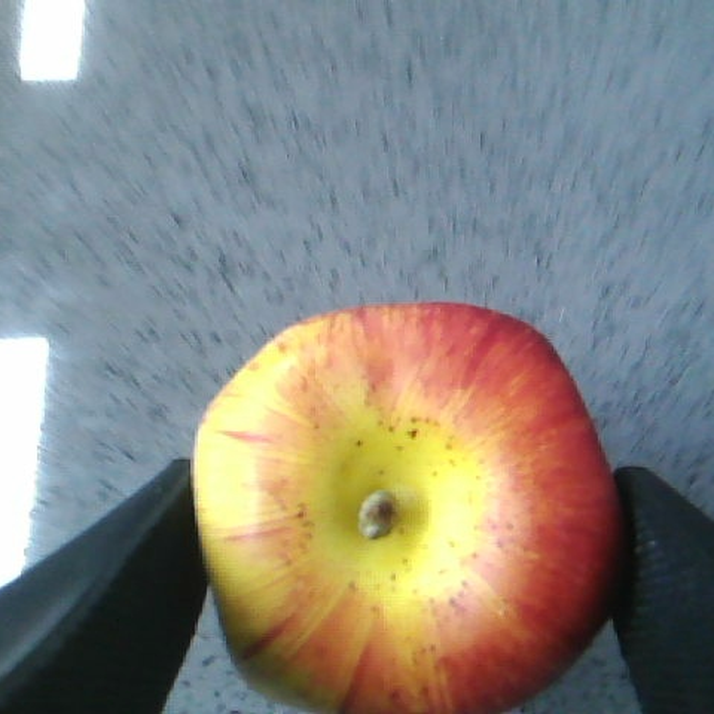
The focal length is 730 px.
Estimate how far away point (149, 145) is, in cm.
25.5
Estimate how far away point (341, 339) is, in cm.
11.0
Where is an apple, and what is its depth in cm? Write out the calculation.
Position in the image: (408, 512)
Endpoints: (197, 508), (619, 508)
Size in the image = 619 - 197 = 422 px
Real size ≈ 6.0 cm
Depth = focal length × real size / size in the image = 730 × 6.0 / 422 = 10.4 cm
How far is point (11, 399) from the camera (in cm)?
22.7
